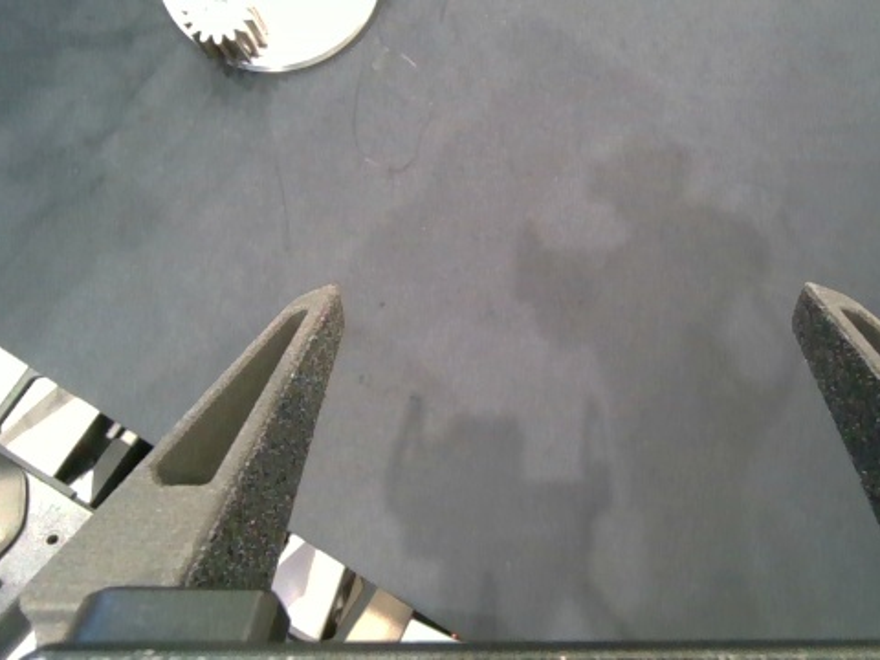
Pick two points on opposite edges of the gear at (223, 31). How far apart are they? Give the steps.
Actual size ≈ 4.8 cm
Opposite edges: (186, 31), (266, 31)
Size in pixels = 266 − 186 = 80 px
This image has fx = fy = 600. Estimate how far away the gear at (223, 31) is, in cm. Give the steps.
Depth = focal length × actual size ÷ size in pixels = 600 × 4.8 ÷ 80 = 36.0 cm
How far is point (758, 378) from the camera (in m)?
0.365
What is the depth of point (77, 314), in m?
0.349
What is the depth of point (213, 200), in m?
0.360
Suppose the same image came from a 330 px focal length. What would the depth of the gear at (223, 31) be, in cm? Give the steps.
Depth = focal length × actual size ÷ size in pixels = 330 × 4.8 ÷ 80 = 19.8 cm
